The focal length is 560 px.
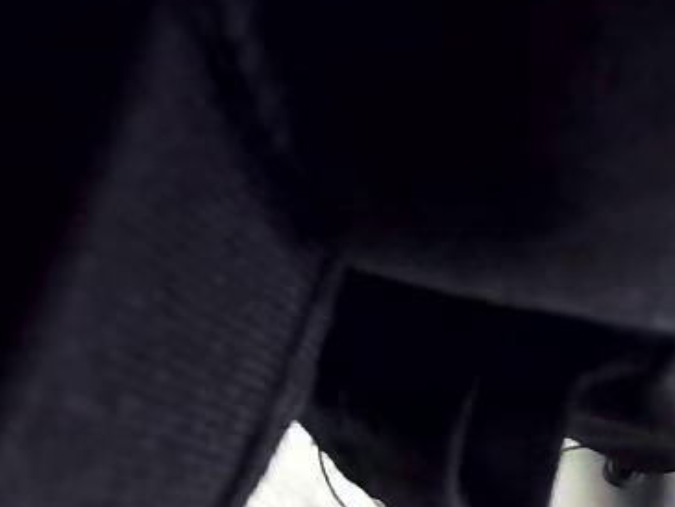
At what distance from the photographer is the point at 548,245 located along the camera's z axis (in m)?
0.065

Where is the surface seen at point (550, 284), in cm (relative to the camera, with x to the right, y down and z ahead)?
(2.6, 0.4, 7.0)

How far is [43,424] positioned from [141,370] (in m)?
0.011

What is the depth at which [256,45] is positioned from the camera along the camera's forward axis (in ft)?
0.200

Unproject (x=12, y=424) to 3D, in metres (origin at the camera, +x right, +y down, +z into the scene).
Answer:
(-0.033, 0.017, 0.056)

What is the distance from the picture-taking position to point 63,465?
61mm

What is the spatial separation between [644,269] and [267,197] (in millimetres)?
46

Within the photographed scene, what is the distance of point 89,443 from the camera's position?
62 millimetres

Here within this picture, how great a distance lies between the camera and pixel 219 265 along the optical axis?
6.8 centimetres

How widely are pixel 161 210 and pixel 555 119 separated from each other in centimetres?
4.3

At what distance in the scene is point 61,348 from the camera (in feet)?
0.189

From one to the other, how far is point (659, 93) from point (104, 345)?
0.204ft

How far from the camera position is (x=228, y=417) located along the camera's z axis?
7.5 cm

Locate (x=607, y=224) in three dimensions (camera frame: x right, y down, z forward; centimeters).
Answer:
(3.0, -0.3, 6.2)

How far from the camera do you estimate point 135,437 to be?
0.066 m

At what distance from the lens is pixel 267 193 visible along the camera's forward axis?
0.227 ft

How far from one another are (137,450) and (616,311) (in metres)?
0.062
